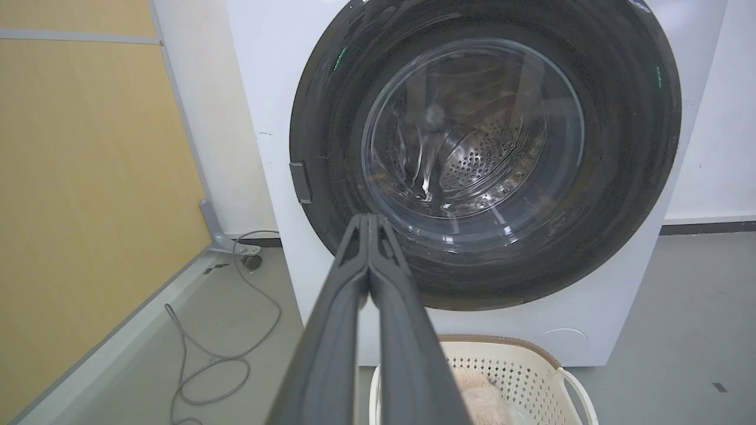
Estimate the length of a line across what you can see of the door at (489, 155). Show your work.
Real size ≈ 48.1 cm
Opposite edges: (290, 155), (674, 155)
Size in the image = 674 − 290 = 384 px
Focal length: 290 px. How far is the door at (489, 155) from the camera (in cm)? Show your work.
Depth = focal length × real size ÷ size in the image = 290 × 48.1 ÷ 384 = 36.3 cm
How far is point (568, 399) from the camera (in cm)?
41.2
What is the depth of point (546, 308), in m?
0.50
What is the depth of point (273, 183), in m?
0.45
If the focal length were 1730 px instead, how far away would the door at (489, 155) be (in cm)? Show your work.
Depth = focal length × real size ÷ size in the image = 1730 × 48.1 ÷ 384 = 216.7 cm
